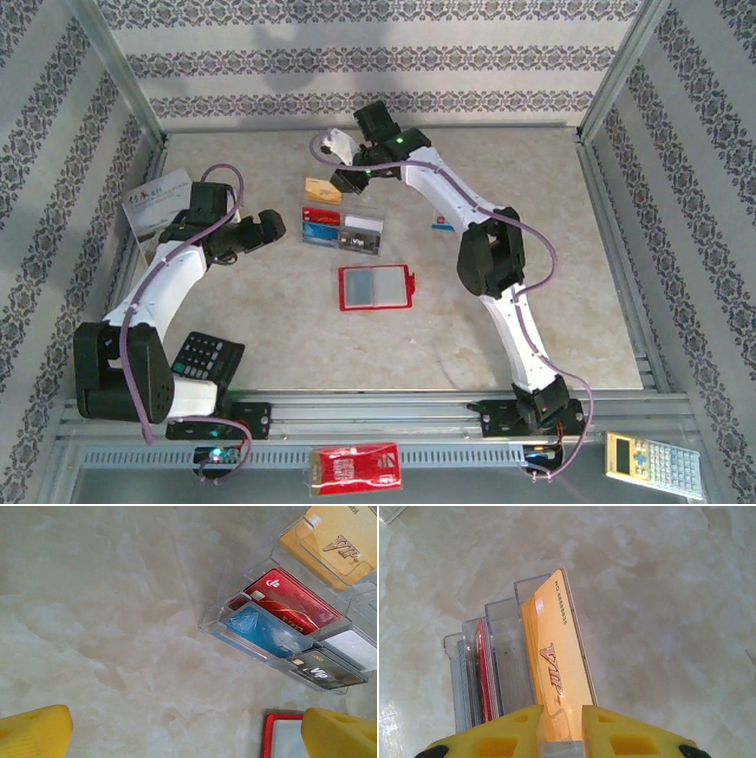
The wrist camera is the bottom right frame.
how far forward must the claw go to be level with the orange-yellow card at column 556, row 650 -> Estimated 0.052 metres.
